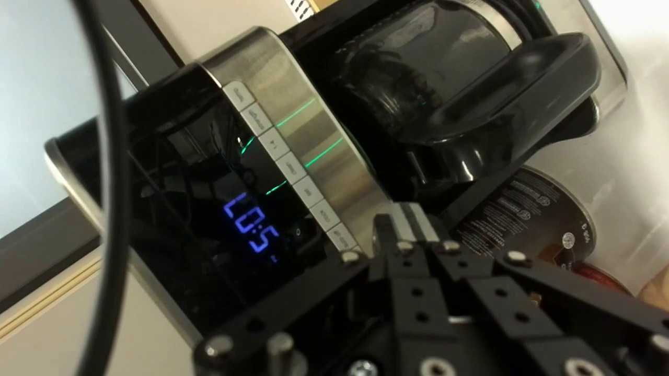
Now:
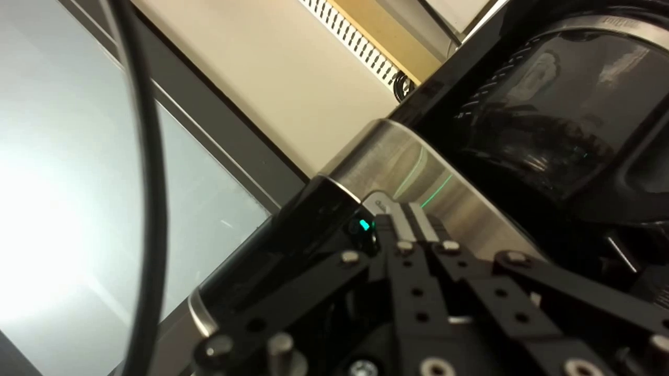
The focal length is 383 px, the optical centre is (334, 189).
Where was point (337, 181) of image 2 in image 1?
[208, 70]
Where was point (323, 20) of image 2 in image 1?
out of view
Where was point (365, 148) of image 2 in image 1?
[239, 47]
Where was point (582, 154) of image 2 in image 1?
[422, 102]
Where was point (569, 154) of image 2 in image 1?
[414, 100]
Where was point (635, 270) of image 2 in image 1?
[426, 184]
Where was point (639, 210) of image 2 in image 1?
[433, 135]
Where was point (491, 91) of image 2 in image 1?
[368, 35]
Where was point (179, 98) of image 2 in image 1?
out of view
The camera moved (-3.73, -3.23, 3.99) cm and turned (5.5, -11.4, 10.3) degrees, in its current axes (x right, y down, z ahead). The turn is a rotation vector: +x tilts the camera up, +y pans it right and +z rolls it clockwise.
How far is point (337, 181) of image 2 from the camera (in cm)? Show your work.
Match in image 1: (208, 70)
Lens distortion: small
Corrected for the turn = (208, 70) rotated by (-5.5, 11.4, -10.3) degrees = (275, 130)
Parallax in x = 275 - 337 = -62 px
Pixels from centre = 275 - 334 = -59 px
Depth = (focal length * move right - pixels from centre * move ahead) / parallax = (383 * (-3.73) - (-59) * 3.99) / (-62) = (-1428.59 - (-235.41)) / (-62) = -1193.18 / (-62) = 19.2 cm
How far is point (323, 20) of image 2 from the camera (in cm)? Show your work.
Match in image 1: out of view, so can't triangulate
Estimated depth ~ 63.0 cm
